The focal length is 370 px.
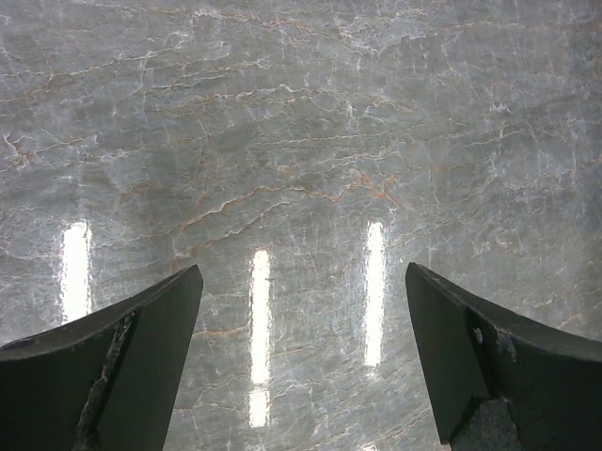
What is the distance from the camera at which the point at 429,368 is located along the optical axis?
0.394 ft

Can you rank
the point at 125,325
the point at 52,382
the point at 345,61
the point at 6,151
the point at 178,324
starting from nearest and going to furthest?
the point at 52,382 → the point at 125,325 → the point at 178,324 → the point at 6,151 → the point at 345,61

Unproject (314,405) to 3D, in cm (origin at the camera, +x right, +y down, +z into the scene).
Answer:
(0.7, 15.7, 32.2)

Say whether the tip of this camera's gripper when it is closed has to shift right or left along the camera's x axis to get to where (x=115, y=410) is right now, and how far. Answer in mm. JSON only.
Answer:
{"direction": "left", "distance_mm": 42}

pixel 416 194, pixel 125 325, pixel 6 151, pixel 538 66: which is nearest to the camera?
pixel 125 325

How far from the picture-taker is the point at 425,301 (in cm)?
12.3

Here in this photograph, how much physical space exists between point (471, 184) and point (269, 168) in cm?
22.4

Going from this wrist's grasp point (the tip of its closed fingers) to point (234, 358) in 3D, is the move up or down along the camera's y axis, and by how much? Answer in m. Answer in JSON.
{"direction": "down", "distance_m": 0.086}

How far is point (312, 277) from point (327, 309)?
0.033 metres

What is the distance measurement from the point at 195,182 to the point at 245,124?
6.1cm

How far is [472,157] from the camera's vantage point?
0.387 metres

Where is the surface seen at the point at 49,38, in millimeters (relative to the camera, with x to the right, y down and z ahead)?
(-165, -120, 234)

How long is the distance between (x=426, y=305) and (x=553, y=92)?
0.449m

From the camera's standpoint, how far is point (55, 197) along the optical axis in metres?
0.238

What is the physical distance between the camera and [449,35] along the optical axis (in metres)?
0.368

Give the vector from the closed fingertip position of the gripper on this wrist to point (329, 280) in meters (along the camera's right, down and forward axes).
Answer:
(0.022, 0.028, 0.173)

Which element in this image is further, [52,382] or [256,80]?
[256,80]

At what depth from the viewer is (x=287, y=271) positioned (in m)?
0.306

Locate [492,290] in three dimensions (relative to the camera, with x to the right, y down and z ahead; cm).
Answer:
(20.6, 7.1, 40.6)

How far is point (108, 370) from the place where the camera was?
3.15 inches

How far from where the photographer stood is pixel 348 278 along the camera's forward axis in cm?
32.9

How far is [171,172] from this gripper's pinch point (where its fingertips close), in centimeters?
16.3

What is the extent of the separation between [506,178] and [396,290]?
0.189 meters

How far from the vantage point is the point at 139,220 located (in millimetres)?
260

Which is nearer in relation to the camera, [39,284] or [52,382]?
[52,382]

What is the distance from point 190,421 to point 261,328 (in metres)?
0.086
